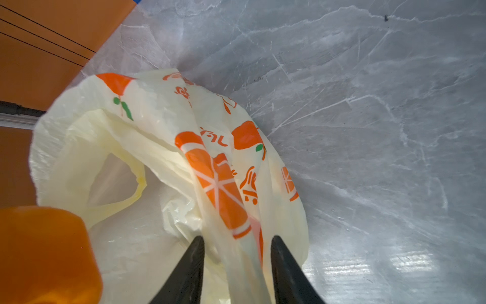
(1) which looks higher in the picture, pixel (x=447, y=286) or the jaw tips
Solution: the jaw tips
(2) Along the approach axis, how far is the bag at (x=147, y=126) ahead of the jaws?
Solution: 0.042 m
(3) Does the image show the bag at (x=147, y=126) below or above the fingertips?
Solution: above
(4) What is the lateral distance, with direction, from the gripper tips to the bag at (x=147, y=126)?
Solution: left by 0.056 m
